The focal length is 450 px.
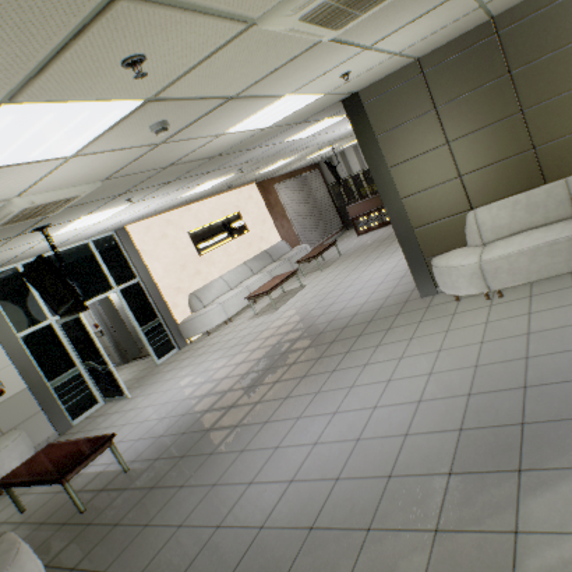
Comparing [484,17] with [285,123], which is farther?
[285,123]

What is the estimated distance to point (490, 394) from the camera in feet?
12.5

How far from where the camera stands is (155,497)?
16.5 feet

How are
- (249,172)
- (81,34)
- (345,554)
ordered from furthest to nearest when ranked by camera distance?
1. (249,172)
2. (345,554)
3. (81,34)

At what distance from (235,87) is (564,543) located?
3893 mm

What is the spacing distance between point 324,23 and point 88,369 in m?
8.80

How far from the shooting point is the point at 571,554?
222cm

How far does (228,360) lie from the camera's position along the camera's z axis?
8756 millimetres

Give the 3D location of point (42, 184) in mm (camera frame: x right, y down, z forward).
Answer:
(-2161, -922, 4334)

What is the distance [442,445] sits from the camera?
351 cm

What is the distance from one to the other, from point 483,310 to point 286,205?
12.1 m

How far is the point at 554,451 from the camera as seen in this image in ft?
9.46

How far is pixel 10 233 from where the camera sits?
19.8 ft

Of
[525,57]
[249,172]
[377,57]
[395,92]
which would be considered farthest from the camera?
[249,172]

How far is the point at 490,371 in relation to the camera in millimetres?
4149

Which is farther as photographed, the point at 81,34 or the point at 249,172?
the point at 249,172

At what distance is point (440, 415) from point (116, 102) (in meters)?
3.53

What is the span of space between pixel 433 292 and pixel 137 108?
5117 mm

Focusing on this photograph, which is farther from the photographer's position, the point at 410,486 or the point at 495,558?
the point at 410,486

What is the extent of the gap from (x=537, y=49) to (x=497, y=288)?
2.97m

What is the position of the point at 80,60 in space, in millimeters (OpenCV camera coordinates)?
(-982, -1102, 2303)

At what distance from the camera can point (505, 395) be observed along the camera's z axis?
12.1ft

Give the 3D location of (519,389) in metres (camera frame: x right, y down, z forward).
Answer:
(2.05, 0.90, 3.68)
